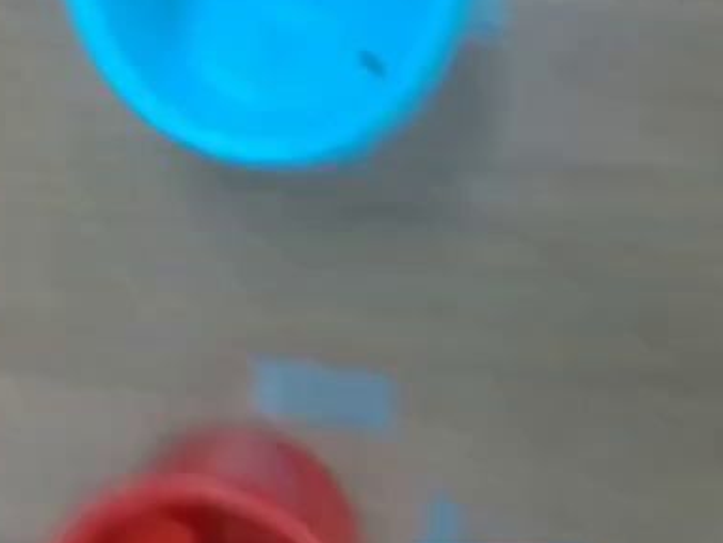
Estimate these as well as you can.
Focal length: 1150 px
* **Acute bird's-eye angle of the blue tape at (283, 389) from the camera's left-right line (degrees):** 6
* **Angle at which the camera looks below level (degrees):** 79
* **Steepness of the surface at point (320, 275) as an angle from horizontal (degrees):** 0
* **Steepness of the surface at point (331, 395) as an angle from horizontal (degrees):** 0
